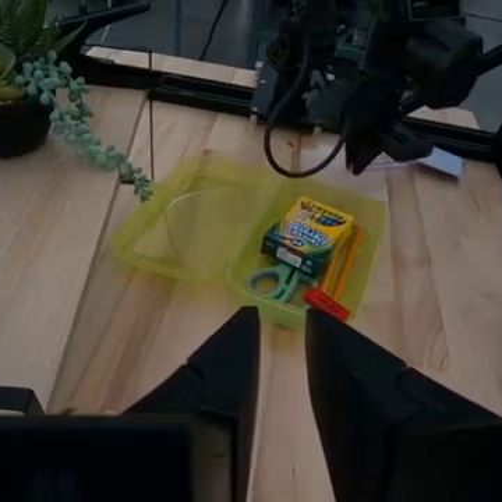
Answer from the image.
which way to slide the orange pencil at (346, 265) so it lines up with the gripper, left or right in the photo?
left

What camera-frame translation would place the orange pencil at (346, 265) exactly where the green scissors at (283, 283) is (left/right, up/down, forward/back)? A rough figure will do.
77mm to the left, 19mm down and 33mm back

